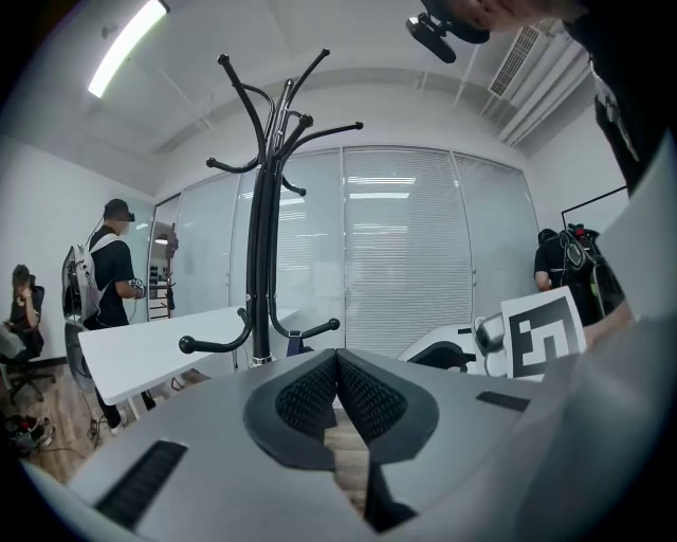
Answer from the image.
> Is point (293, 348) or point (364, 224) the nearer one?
point (293, 348)
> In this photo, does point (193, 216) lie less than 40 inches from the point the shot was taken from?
No.
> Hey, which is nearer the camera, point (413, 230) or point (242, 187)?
point (413, 230)
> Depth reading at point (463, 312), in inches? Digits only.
40.9
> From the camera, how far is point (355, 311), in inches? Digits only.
45.9
